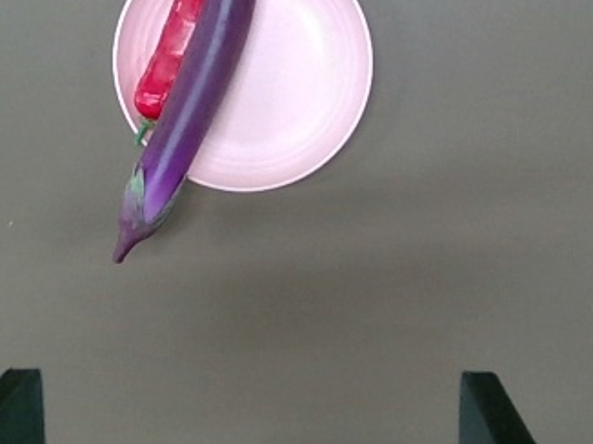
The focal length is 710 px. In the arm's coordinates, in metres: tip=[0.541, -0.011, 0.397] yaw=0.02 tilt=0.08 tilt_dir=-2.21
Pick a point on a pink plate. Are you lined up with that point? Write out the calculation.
Pink plate: at (299, 93)
Spot straight below the gripper: (310, 124)
Offset right in the image ≈ -0.009 m
Offset up in the image ≈ 0.024 m
Image right, in the arm's axes = (cos(yaw), sin(yaw)) = (cos(0.02), sin(0.02)) = (1.000, 0.020)
Image up, in the arm's axes = (-sin(yaw), cos(yaw)) = (-0.020, 1.000)
Move = offset right * image right + offset up * image up = -0.009 * (1.000, 0.020) + 0.024 * (-0.020, 1.000) = (-0.009, 0.024) m
Goal = tip + move = (0.541, -0.011) + (-0.009, 0.024) = (0.532, 0.013) m
Length of the move = sqrt((-0.009)^2 + 0.024^2) = 0.026 m
Lined up (within 0.02 m)? 0.026 >= 0.02, so no
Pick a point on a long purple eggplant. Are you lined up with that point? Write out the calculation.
Long purple eggplant: at (230, 2)
Spot straight below the gripper: (310, 124)
Offset right in the image ≈ -0.055 m
Offset up in the image ≈ 0.094 m
Image right, in the arm's axes = (cos(yaw), sin(yaw)) = (cos(0.02), sin(0.02)) = (1.000, 0.020)
Image up, in the arm's axes = (-sin(yaw), cos(yaw)) = (-0.020, 1.000)
Move = offset right * image right + offset up * image up = -0.055 * (1.000, 0.020) + 0.094 * (-0.020, 1.000) = (-0.057, 0.093) m
Goal = tip + move = (0.541, -0.011) + (-0.057, 0.093) = (0.484, 0.082) m
Length of the move = sqrt((-0.057)^2 + 0.093^2) = 0.109 m
Lined up (within 0.02 m)? 0.109 >= 0.02, so no
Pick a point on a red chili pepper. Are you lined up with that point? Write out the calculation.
Red chili pepper: at (160, 71)
Spot straight below the gripper: (310, 124)
Offset right in the image ≈ -0.111 m
Offset up in the image ≈ 0.044 m
Image right, in the arm's axes = (cos(yaw), sin(yaw)) = (cos(0.02), sin(0.02)) = (1.000, 0.020)
Image up, in the arm's axes = (-sin(yaw), cos(yaw)) = (-0.020, 1.000)
Move = offset right * image right + offset up * image up = -0.111 * (1.000, 0.020) + 0.044 * (-0.020, 1.000) = (-0.112, 0.042) m
Goal = tip + move = (0.541, -0.011) + (-0.112, 0.042) = (0.429, 0.031) m
Length of the move = sqrt((-0.112)^2 + 0.042^2) = 0.120 m
Lined up (within 0.02 m)? 0.120 >= 0.02, so no
